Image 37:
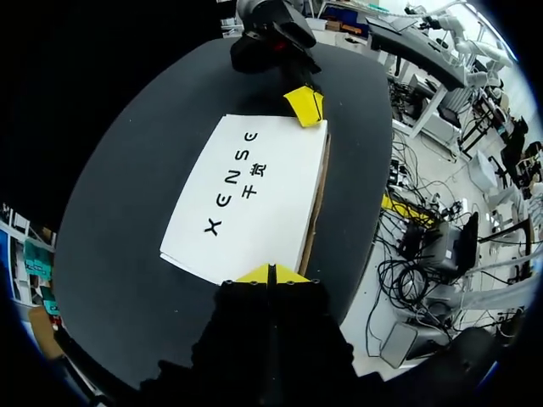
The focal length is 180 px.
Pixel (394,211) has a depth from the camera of 0.885 metres.
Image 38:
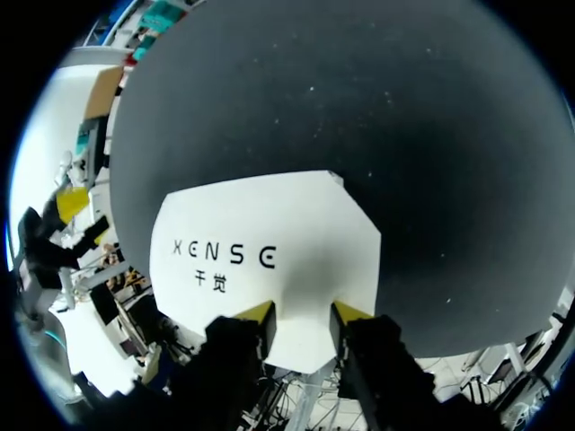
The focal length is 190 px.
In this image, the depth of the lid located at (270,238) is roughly 0.135 metres.
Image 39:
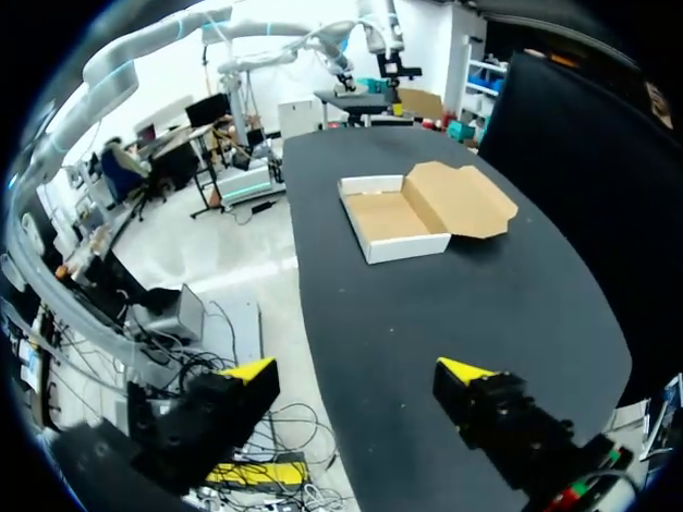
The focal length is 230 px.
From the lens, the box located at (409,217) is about 0.434 metres away.
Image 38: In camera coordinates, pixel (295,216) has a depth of 0.130 metres.
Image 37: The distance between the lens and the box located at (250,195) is 0.152 metres.
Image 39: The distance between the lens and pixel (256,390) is 0.079 metres.
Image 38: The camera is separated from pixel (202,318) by 0.153 metres.
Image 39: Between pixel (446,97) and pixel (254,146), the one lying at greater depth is pixel (446,97).
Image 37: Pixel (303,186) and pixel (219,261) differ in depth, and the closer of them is pixel (219,261).
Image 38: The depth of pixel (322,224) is 0.124 metres.
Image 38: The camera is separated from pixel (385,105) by 0.125 metres.
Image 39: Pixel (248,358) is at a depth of 0.880 metres.
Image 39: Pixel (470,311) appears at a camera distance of 0.291 metres.
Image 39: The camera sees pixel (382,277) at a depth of 0.339 metres.
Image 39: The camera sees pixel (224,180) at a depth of 1.579 metres.
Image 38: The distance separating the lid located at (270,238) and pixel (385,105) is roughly 0.150 metres.
